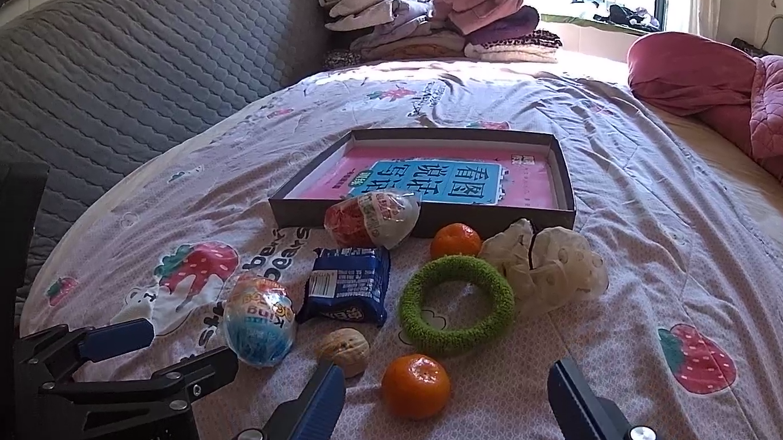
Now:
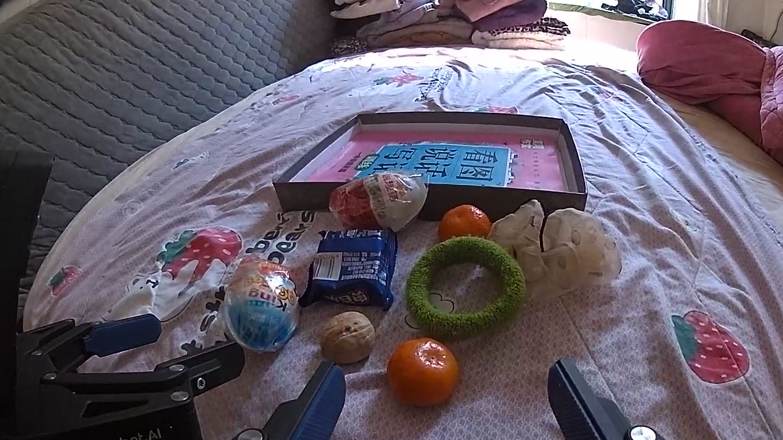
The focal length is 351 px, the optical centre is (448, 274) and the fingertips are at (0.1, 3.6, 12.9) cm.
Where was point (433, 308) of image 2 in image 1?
[426, 324]
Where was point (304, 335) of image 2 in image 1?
[301, 351]
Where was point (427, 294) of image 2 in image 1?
[420, 312]
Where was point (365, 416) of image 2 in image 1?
[360, 429]
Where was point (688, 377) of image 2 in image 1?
[674, 389]
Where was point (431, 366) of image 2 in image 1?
[424, 381]
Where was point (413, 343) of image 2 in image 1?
[406, 359]
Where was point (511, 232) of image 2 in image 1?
[501, 251]
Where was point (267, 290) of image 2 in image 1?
[264, 307]
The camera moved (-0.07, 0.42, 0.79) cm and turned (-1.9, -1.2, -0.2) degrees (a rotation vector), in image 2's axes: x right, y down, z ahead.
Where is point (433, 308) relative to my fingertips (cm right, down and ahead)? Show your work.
In image 1: (426, 324)
Lens distortion: small
Without the rotation = (426, 324) rotated by (1.9, 1.2, 0.2) degrees = (433, 312)
Disparity in y = 312 − 308 = 4 px, too small to triangulate
Estimated depth ≈ 21.3 cm
Right of the camera = (x − centre x) × depth / focal length = (433 − 448) × 21.3 / 351 = -0.9 cm
Down from the camera = (y − centre y) × depth / focal length = (308 − 274) × 21.3 / 351 = 2.1 cm
From the fingertips = (right, down, depth) − fingertips = (-0.9, 2.1, 21.3) − (0.1, 3.6, 12.9) = (-1.0, -1.5, 8.4) cm
Would closing now pinch that exact spot? no
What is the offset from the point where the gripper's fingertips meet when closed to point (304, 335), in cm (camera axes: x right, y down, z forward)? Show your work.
In image 1: (301, 351)
Lens distortion: small
Without the rotation = (301, 351) rotated by (1.9, 1.2, 0.2) degrees = (310, 338)
Disparity in x = 310 − 304 = 6 px, too small to triangulate
Estimated depth ≈ 22.5 cm
Right of the camera ≈ -9.9 cm
Down from the camera ≈ 4.2 cm
From the fingertips = (right, down, depth) − fingertips = (-9.9, 4.2, 22.5) − (0.1, 3.6, 12.9) = (-10.0, 0.6, 9.6) cm
Would closing now pinch that exact spot? no
